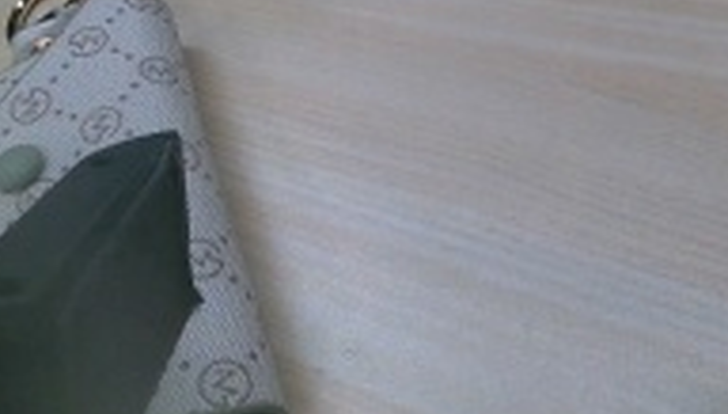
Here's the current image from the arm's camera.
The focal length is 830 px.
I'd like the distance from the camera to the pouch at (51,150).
Maybe 16.6 centimetres.
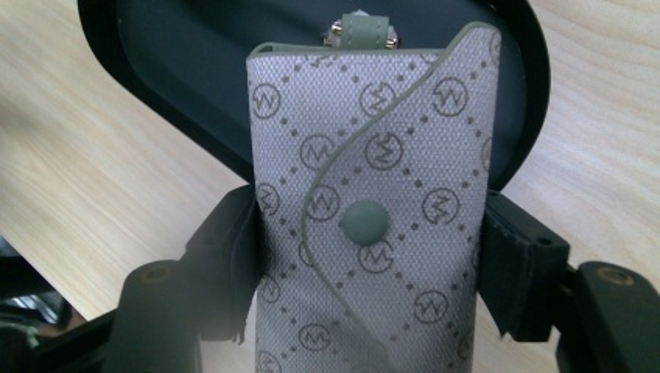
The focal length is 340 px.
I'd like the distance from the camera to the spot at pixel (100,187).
Maybe 25.8 centimetres.
